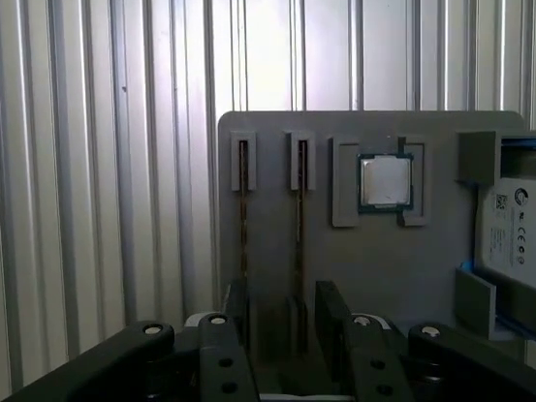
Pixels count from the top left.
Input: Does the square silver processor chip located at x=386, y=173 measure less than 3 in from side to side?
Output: Yes.
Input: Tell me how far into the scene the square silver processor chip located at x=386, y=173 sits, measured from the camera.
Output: Around 242 mm.
